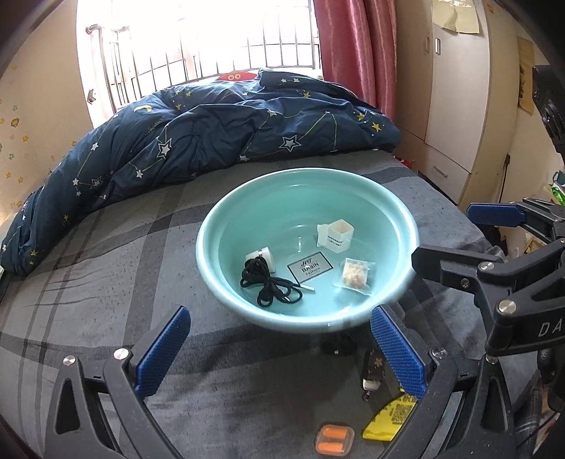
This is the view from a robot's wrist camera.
Q1. For reaching the dark patterned key fob seen at (373, 371), does the teal basin seen at (219, 226) go up or down in the picture?
A1. down

Q2. Tell me whether the teal basin seen at (219, 226) is left or right of the small white box seen at (335, 235) in the image.
A2. left

Q3. From where the camera sits, is the teal basin seen at (219, 226) closer or farther than the dark patterned key fob seen at (373, 371)?
A3. farther

Q4. Is the width of the small white box seen at (335, 235) under 10 centimetres?
A4. yes

Q5. With respect to the teal basin seen at (219, 226), is the dark patterned key fob seen at (373, 371) on the right or the left as seen in the photo?
A5. right

Q6. Is the small white box seen at (335, 235) at a larger or smaller distance from the camera than the dark patterned key fob seen at (373, 371)? Say farther or closer.
A6. farther

